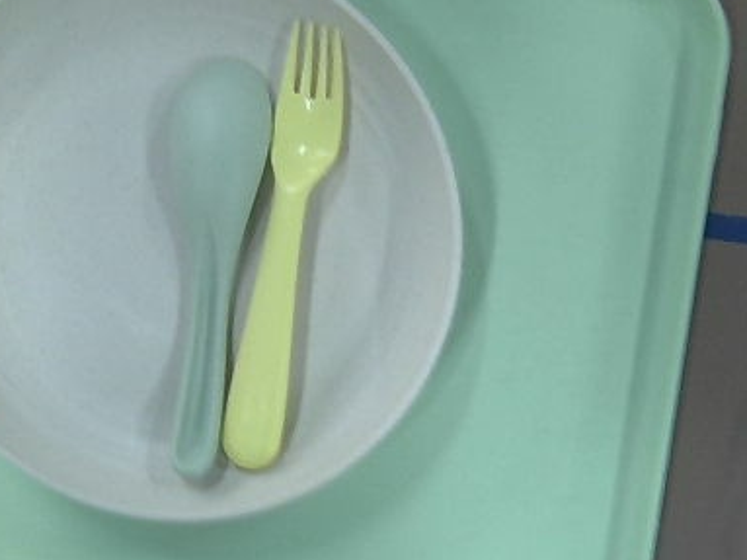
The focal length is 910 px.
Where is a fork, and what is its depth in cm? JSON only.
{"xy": [309, 118], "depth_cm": 32.7}
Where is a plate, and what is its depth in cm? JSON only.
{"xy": [36, 254], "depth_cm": 33.8}
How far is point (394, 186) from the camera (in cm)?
33.2
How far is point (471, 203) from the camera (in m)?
0.342
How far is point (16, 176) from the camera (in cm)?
33.3
